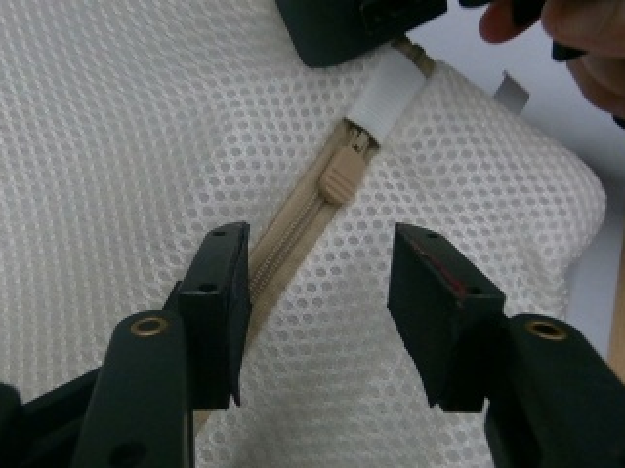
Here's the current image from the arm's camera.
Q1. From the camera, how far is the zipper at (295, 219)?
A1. 12.2 cm, roughly.

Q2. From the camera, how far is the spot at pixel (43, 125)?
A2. 12.4 cm, roughly.

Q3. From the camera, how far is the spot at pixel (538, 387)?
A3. 5.6 cm, roughly.

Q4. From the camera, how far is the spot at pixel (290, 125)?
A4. 13.1 cm, roughly.

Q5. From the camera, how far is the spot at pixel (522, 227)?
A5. 12.4 cm, roughly.

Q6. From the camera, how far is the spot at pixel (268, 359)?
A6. 11.1 cm, roughly.

